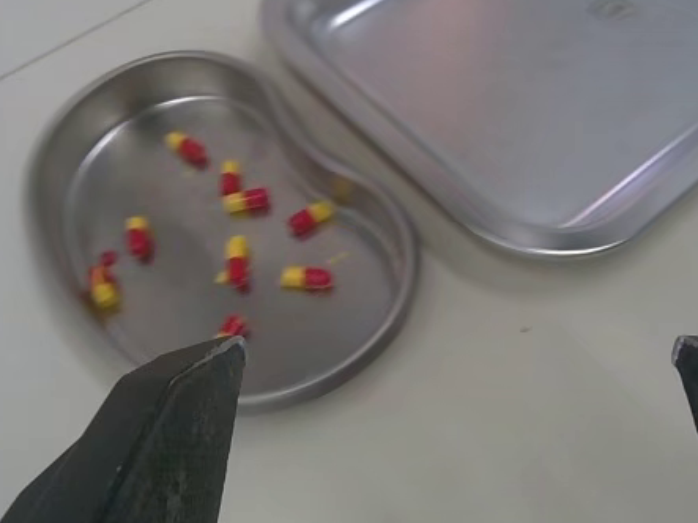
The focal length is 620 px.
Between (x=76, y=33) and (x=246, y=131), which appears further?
(x=76, y=33)

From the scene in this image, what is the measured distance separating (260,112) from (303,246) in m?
0.070

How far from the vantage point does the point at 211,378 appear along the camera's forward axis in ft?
0.288

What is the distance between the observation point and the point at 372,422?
0.213 meters

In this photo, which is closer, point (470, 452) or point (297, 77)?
point (470, 452)

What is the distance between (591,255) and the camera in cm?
21.3

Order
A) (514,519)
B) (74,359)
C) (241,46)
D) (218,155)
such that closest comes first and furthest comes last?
(514,519) → (74,359) → (218,155) → (241,46)

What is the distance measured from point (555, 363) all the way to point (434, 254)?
63mm

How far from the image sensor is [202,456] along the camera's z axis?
0.082 metres

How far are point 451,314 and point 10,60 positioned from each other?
0.257 metres

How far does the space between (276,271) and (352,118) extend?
68mm

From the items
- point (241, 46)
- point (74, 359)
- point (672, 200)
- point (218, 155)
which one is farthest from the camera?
point (241, 46)

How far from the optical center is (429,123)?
10.92 inches

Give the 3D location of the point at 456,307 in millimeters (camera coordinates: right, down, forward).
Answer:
(41, 18, 231)

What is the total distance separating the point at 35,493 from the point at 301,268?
18.0 cm

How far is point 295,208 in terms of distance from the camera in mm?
262

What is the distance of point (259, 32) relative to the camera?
32.1cm

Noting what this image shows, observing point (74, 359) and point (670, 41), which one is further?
point (670, 41)

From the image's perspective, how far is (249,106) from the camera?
0.944 feet

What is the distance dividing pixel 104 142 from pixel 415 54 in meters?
0.147

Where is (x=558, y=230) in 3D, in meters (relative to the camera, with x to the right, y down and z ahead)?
(0.074, -0.011, 0.215)

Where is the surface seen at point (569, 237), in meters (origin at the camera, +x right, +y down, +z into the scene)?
(0.078, -0.009, 0.213)

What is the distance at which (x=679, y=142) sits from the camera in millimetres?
258
